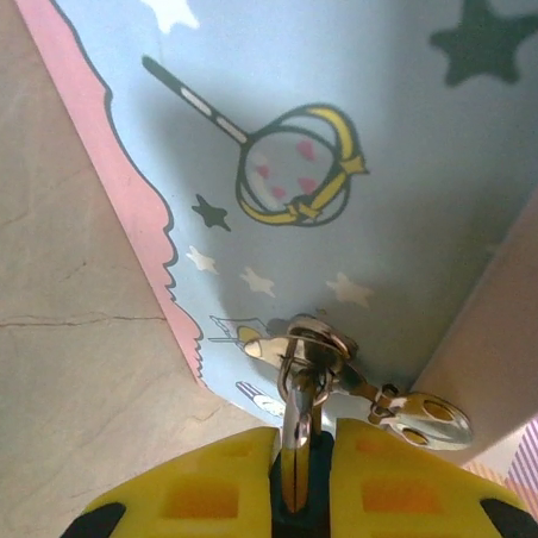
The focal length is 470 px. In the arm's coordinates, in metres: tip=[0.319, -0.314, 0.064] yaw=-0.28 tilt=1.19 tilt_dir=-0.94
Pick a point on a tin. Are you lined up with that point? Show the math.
Tin: at (395, 164)
Where the gripper would land if lowered vertically: (115, 354)
Offset right in the picture ≈ 0.021 m
Offset up in the picture ≈ 0.062 m
Picture right, in the arm's axes = (cos(yaw), sin(yaw)) = (cos(-0.28), sin(-0.28)) = (0.961, -0.276)
Picture up, in the arm's axes = (-sin(yaw), cos(yaw)) = (0.276, 0.961)
Move = offset right × picture right + offset up × picture up = 0.021 × (0.961, -0.276) + 0.062 × (0.276, 0.961) = (0.037, 0.054) m
New position = tip + move = (0.319, -0.314) + (0.037, 0.054) = (0.356, -0.260) m
Distance to move = √(0.037² + 0.054²) = 0.065 m
Lined up (within 0.02 m)? 0.065 ≥ 0.02, so no
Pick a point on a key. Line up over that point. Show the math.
Key: at (430, 421)
Where the gripper would land if lowered vertically: (115, 354)
Offset right in the picture ≈ 0.012 m
Offset up in the picture ≈ 0.017 m (measured in the arm's xy plane; from this camera angle, the point appears below the landing spot)
Picture right, in the arm's axes = (cos(yaw), sin(yaw)) = (cos(-0.28), sin(-0.28)) = (0.961, -0.276)
Picture up, in the arm's axes = (-sin(yaw), cos(yaw)) = (0.276, 0.961)
Move = offset right × picture right + offset up × picture up = 0.012 × (0.961, -0.276) + 0.017 × (0.276, 0.961) = (0.016, 0.013) m
New position = tip + move = (0.319, -0.314) + (0.016, 0.013) = (0.335, -0.301) m
Distance to move = √(0.016² + 0.013²) = 0.021 m
Lined up already (within 0.02 m)? 0.021 ≥ 0.02, so no
